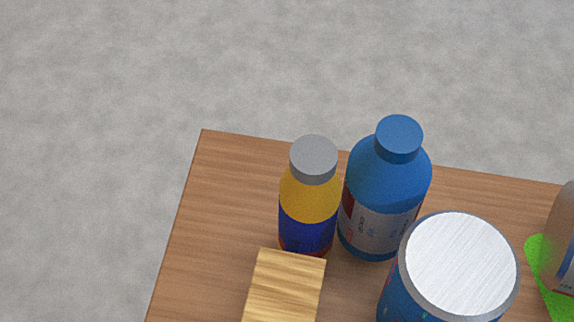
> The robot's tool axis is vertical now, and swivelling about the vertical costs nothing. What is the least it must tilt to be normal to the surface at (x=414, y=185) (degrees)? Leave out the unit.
59
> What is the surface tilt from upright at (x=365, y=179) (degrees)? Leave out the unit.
31
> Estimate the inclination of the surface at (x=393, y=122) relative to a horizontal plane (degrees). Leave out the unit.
0
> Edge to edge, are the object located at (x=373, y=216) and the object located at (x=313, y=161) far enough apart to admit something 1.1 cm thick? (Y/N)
N
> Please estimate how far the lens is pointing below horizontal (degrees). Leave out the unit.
58
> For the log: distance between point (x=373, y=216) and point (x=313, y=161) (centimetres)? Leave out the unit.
7.3
